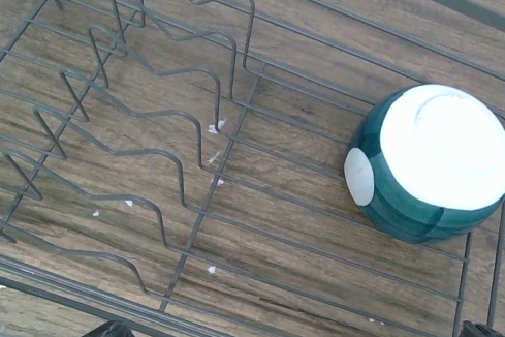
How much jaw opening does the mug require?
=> 10.7 cm
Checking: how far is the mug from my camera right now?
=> 24.5 cm
